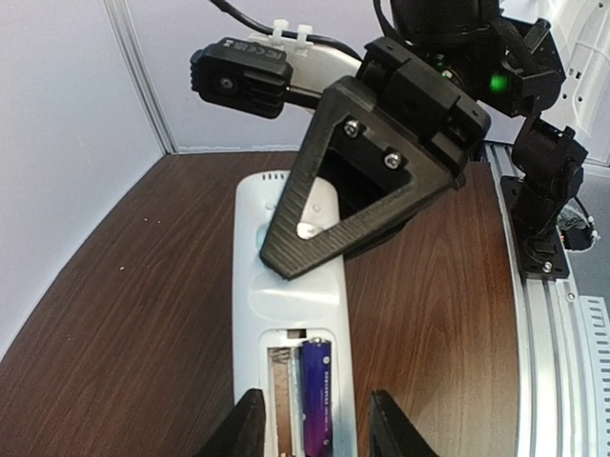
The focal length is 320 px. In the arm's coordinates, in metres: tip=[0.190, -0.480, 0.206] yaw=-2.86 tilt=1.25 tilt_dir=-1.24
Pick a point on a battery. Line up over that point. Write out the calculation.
Battery: at (315, 349)
Going straight down, the gripper lands at: (319, 409)
Offset right in the image ≈ 0.000 m
Offset up in the image ≈ 0.019 m
Image right, in the arm's axes = (cos(yaw), sin(yaw)) = (cos(-2.86), sin(-2.86)) = (-0.961, -0.278)
Image up, in the arm's axes = (-sin(yaw), cos(yaw)) = (0.278, -0.961)
Move = offset right × image right + offset up × image up = 0.000 × (-0.961, -0.278) + 0.019 × (0.278, -0.961) = (0.005, -0.018) m
Target = tip + move = (0.190, -0.480) + (0.005, -0.018) = (0.195, -0.498) m
Length of the move = √(0.005² + (-0.018)²) = 0.019 m
Lined up before moving (within 0.02 m)? 0.019 < 0.02, so yes
